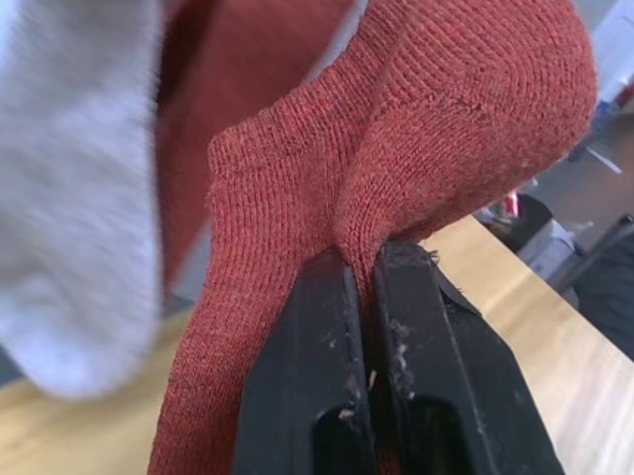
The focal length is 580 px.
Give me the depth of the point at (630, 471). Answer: Approx. 0.372m.
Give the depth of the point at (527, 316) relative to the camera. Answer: Approx. 0.464m.
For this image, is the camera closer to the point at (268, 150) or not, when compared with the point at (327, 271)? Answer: No.
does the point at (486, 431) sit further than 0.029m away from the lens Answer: Yes.
